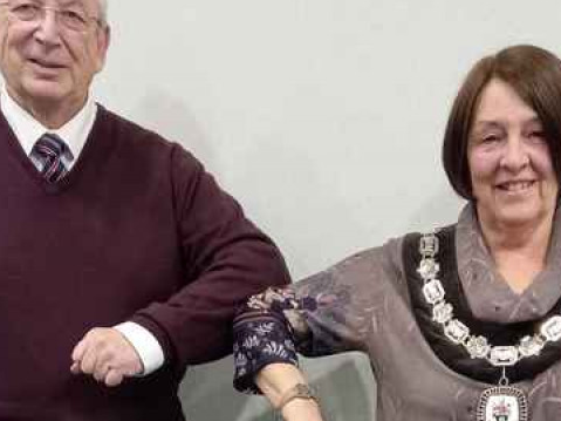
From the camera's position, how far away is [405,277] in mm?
1239

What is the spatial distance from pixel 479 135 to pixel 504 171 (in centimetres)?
5

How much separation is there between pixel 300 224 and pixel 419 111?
26cm

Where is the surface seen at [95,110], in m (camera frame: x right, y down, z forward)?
(-0.25, -0.14, 1.37)

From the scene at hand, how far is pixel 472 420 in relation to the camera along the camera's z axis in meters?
1.14

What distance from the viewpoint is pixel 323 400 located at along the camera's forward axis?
61.6 inches

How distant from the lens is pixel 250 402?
1596 mm

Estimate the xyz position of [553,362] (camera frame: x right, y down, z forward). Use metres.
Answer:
(0.31, 0.17, 1.14)

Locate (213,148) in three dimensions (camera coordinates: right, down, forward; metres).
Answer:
(-0.11, -0.10, 1.60)

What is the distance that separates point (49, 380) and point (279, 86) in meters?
0.58

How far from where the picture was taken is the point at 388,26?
1.50 meters

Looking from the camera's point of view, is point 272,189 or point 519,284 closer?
point 519,284

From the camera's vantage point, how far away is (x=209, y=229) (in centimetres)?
134

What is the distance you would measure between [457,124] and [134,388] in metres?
0.53

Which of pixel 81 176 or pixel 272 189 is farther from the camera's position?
pixel 272 189

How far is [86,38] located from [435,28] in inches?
20.4

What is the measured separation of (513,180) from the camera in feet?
3.82

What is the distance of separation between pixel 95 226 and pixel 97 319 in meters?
0.12

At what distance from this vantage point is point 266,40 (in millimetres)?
1552

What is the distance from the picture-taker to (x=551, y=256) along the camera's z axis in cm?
120
